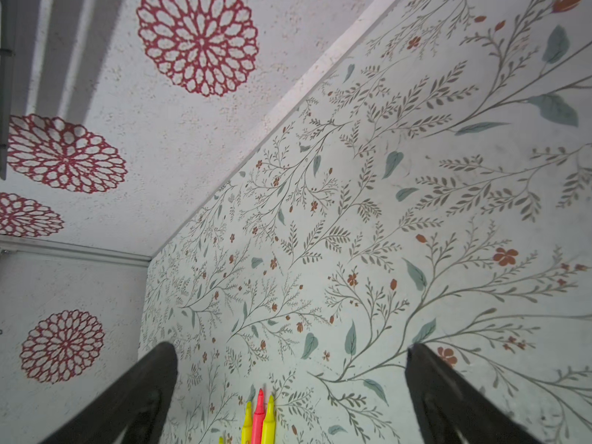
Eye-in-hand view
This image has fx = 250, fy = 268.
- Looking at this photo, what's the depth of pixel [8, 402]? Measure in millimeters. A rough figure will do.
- The distance from the camera to pixel [8, 402] is 572 mm.
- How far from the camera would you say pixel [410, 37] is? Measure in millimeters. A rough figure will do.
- Seen from the camera, pixel [410, 37] lies at a depth of 303 mm.
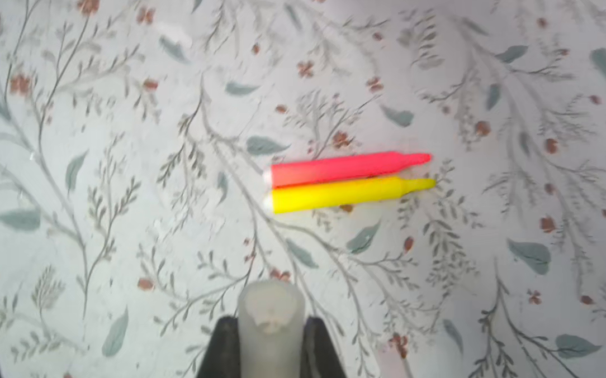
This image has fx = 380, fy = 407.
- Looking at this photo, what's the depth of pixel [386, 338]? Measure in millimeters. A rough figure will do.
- The distance from the camera to pixel [386, 338] is 278 mm.
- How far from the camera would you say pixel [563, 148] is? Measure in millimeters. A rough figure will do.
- Seen from the camera, pixel [563, 148] lies at a depth of 305 mm.
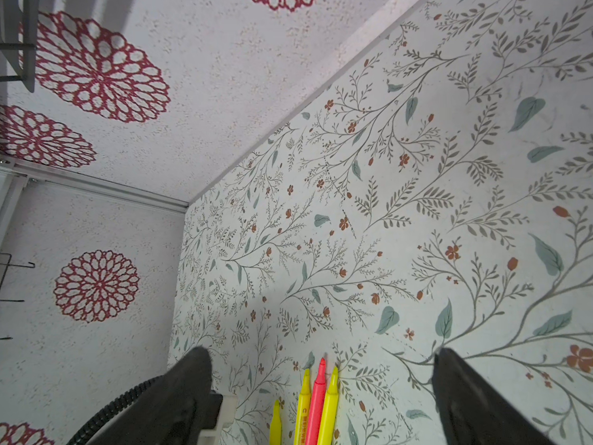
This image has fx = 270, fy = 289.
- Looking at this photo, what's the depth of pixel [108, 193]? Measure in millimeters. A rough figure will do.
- The distance from the camera to pixel [108, 193] is 798 mm.
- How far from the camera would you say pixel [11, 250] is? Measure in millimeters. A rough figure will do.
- Seen from the camera, pixel [11, 250] lies at a depth of 663 mm.
